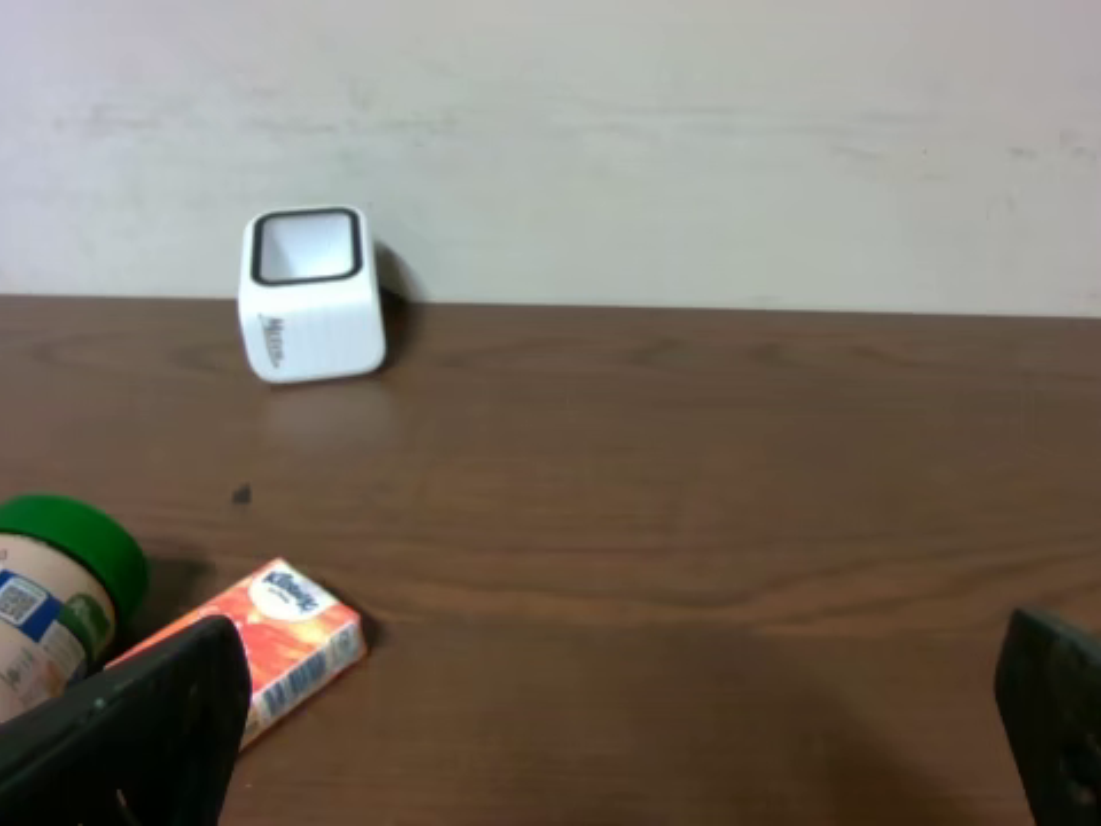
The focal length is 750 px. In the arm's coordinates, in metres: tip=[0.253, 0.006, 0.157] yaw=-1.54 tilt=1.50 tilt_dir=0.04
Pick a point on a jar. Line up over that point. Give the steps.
Jar: at (5, 618)
Where the gripper would land: below the picture
Error right in the picture ≈ -0.200 m
Error up in the picture ≈ 0.108 m
Picture right, in the arm's axes = (cos(yaw), sin(yaw)) = (cos(-1.54), sin(-1.54)) = (0.031, -1.000)
Picture up, in the arm's axes = (-sin(yaw), cos(yaw)) = (1.000, 0.031)
Move = error right × picture right + error up × picture up = -0.200 × (0.031, -1.000) + 0.108 × (1.000, 0.031) = (0.102, 0.203) m
New position = tip + move = (0.253, 0.006) + (0.102, 0.203) = (0.355, 0.209) m
Length of the move = √(0.102² + 0.203²) = 0.227 m
Lined up before the move (within 0.02 m)? 0.227 ≥ 0.02, so no
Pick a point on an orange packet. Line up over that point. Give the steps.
Orange packet: at (294, 622)
Where the gripper would land: below the picture
Error right in the picture ≈ -0.124 m
Error up in the picture ≈ 0.139 m
Picture right, in the arm's axes = (cos(yaw), sin(yaw)) = (cos(-1.54), sin(-1.54)) = (0.031, -1.000)
Picture up, in the arm's axes = (-sin(yaw), cos(yaw)) = (1.000, 0.031)
Move = error right × picture right + error up × picture up = -0.124 × (0.031, -1.000) + 0.139 × (1.000, 0.031) = (0.135, 0.128) m
New position = tip + move = (0.253, 0.006) + (0.135, 0.128) = (0.388, 0.134) m
Length of the move = √(0.135² + 0.128²) = 0.186 m
Lined up before the move (within 0.02 m)? 0.186 ≥ 0.02, so no
